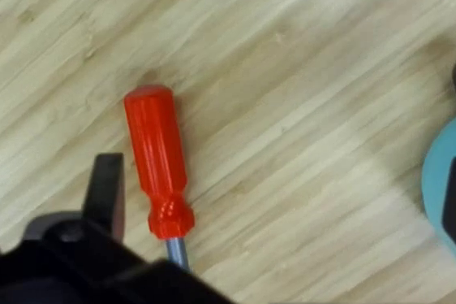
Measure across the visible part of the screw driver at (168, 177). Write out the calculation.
Actual size ≈ 2.6 cm
Edge pixels: (140, 182), (187, 174)
Size in the image = √((187 - 140)² + (182 - 174)²) = 48 px
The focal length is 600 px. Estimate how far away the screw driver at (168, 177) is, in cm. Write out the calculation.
Depth = focal length × actual size / size in the image = 600 × 2.6 / 48 = 32.5 cm
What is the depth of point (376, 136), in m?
0.335
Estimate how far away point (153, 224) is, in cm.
33.3
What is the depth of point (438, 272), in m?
0.362
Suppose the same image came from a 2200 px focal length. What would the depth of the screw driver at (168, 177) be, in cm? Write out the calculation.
Depth = focal length × actual size / size in the image = 2200 × 2.6 / 48 = 119.2 cm
